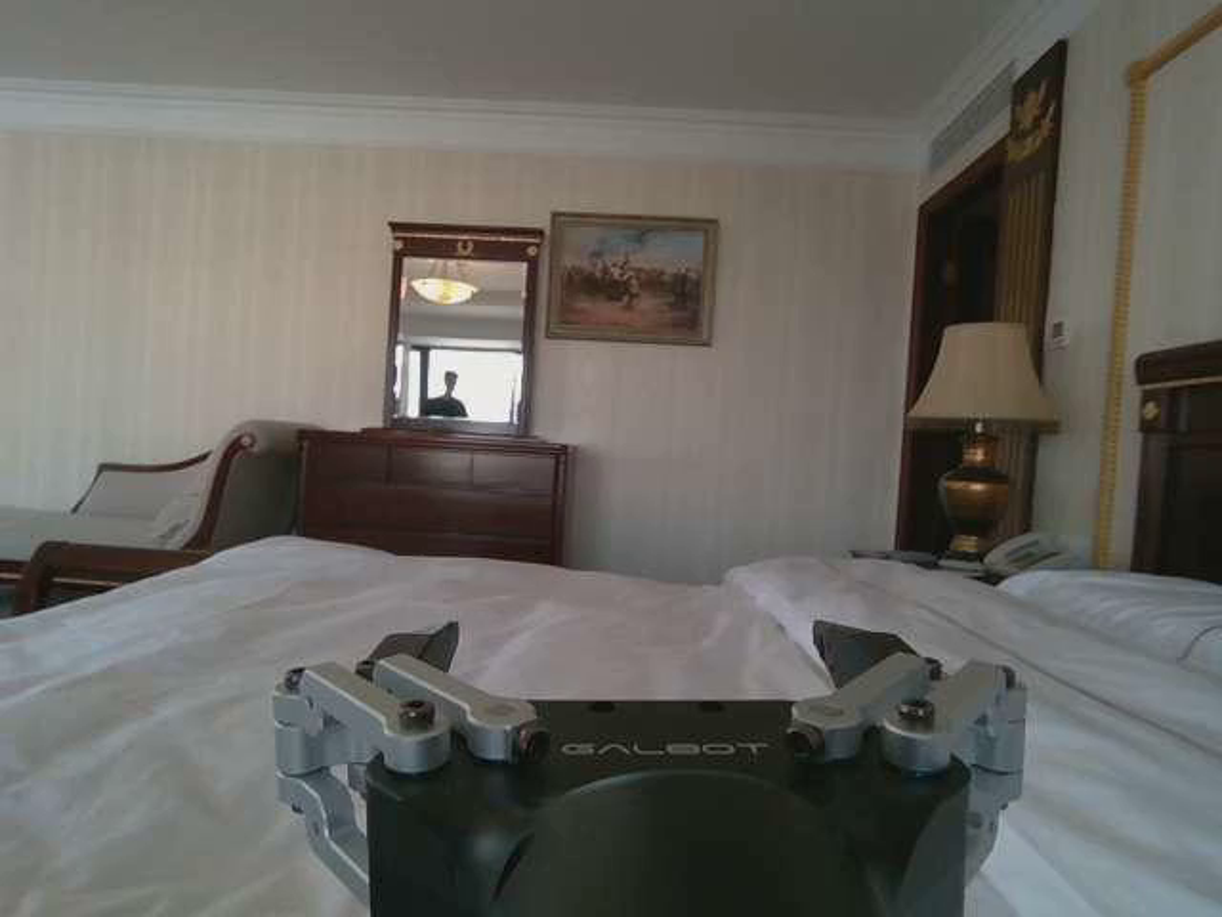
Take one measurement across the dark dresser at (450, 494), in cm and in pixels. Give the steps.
Physical size: about 111.1 cm
Edges: (300, 484), (563, 502)
Size in pixels = sqrt((563 - 300)^2 + (502 - 484)^2) = 264 px
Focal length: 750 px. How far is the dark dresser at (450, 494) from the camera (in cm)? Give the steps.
Depth = focal length * physical size / size in pixels = 750 * 111.1 / 264 = 315.6 cm
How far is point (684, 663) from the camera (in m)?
0.923
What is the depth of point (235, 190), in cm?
360.3
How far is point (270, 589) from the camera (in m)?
1.139
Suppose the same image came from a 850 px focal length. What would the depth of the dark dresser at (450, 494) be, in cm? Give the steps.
Depth = focal length * physical size / size in pixels = 850 * 111.1 / 264 = 357.7 cm
